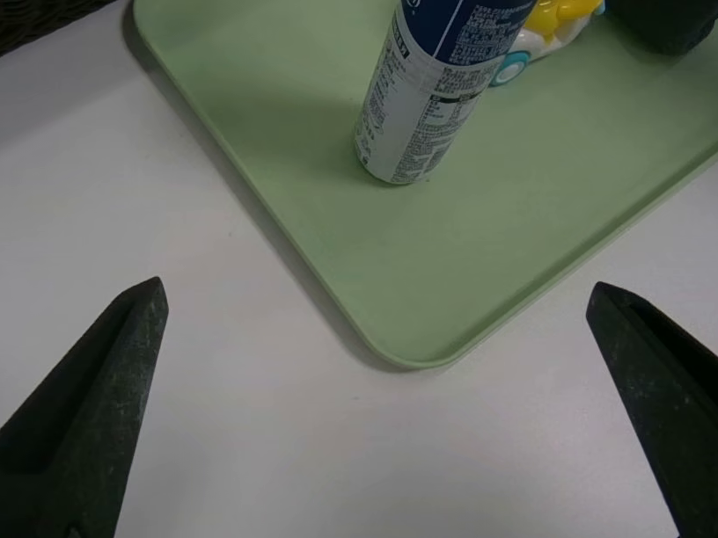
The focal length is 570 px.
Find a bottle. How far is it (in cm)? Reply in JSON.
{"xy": [450, 37], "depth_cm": 20.6}
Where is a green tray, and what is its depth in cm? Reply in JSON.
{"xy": [435, 255], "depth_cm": 30.6}
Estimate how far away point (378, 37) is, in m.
0.338
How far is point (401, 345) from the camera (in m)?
0.289
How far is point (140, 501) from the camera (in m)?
0.253
